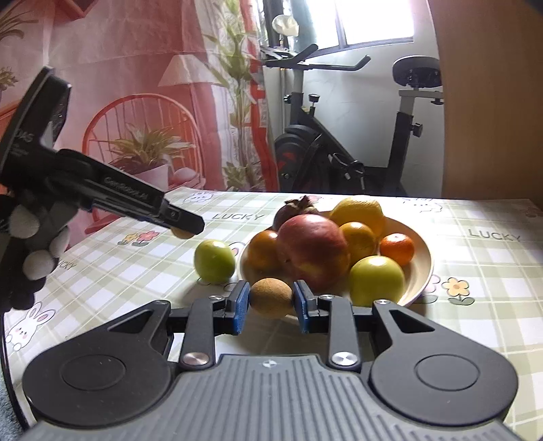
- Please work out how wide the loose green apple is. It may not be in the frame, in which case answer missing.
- Something like 44 mm.
